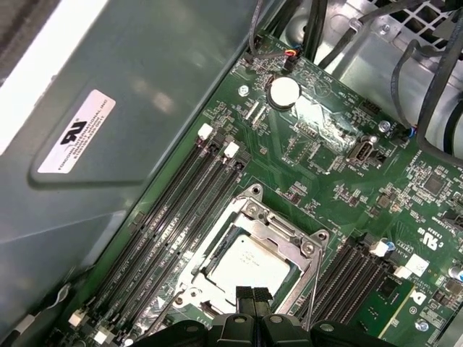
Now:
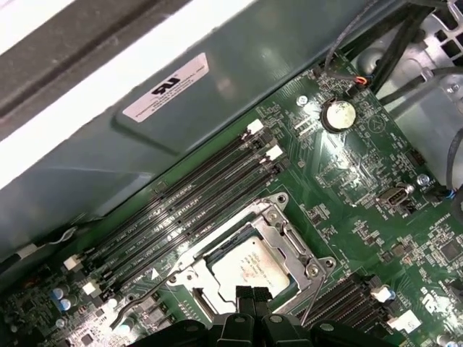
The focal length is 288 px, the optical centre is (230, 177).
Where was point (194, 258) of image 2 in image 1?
[193, 274]
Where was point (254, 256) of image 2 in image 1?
[247, 254]
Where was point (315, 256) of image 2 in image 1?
[307, 234]
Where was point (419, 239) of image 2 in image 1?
[400, 184]
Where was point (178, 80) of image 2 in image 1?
[84, 122]
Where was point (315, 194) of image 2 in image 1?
[287, 175]
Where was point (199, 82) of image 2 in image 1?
[114, 114]
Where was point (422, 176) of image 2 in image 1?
[382, 123]
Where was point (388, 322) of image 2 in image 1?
[394, 273]
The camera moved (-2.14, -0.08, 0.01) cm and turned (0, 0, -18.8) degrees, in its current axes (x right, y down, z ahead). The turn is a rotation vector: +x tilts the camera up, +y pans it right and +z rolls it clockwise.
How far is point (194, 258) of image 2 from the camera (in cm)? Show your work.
Match in image 1: (193, 274)
Lens distortion: small
Without the rotation = (193, 274) rotated by (0, 0, 18.8) degrees = (164, 257)
Shift in x = 164 − 194 = -30 px
Pixels from centre = 164 − 230 = -66 px
Depth = (focal length × move right − pixels from centre × move ahead) ÷ shift = (288 × (-2.14) − (-66) × 0.01) ÷ (-30) = (-616.32 − (-0.66)) ÷ (-30) = -615.66 ÷ (-30) = 20.5 cm
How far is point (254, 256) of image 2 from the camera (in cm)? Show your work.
Match in image 1: (247, 254)
Lens distortion: small
Without the rotation = (247, 254) rotated by (0, 0, 18.8) degrees = (221, 255)
Shift in x = 221 − 254 = -33 px
Pixels from centre = 221 − 230 = -9 px
Depth = (focal length × move right − pixels from centre × move ahead) ÷ shift = (288 × (-2.14) − (-9) × 0.01) ÷ (-33) = (-616.32 − (-0.09)) ÷ (-33) = -616.23 ÷ (-33) = 18.7 cm
